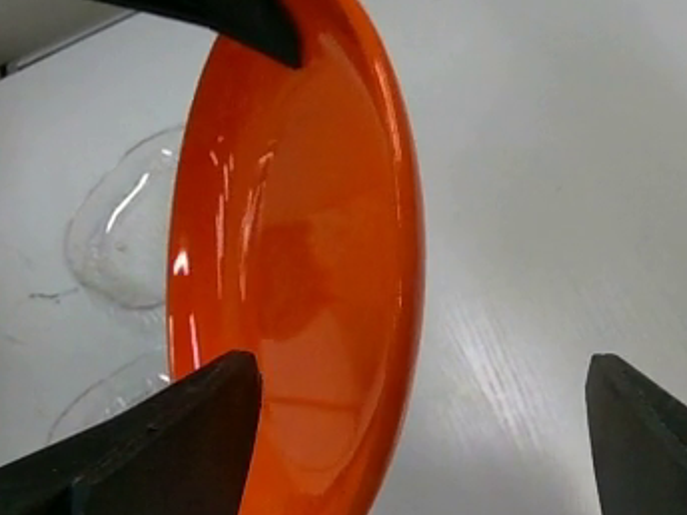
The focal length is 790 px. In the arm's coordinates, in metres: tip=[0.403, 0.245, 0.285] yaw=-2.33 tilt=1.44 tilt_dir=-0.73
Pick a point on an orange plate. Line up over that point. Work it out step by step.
Orange plate: at (298, 230)
Where the gripper would land: (420, 370)
Offset right in the picture: about -0.044 m
Offset up in the picture: about 0.061 m
Picture right, in the arm's axes = (cos(yaw), sin(yaw)) = (cos(-2.33), sin(-2.33)) = (-0.688, -0.725)
Picture up, in the arm's axes = (-sin(yaw), cos(yaw)) = (0.725, -0.688)
Move = offset right * picture right + offset up * picture up = -0.044 * (-0.688, -0.725) + 0.061 * (0.725, -0.688) = (0.074, -0.010) m
Target = tip + move = (0.403, 0.245) + (0.074, -0.010) = (0.477, 0.235) m
Distance to move = sqrt(0.074^2 + (-0.010)^2) = 0.075 m
Lined up before the move (within 0.02 m)? 0.075 >= 0.02, so no
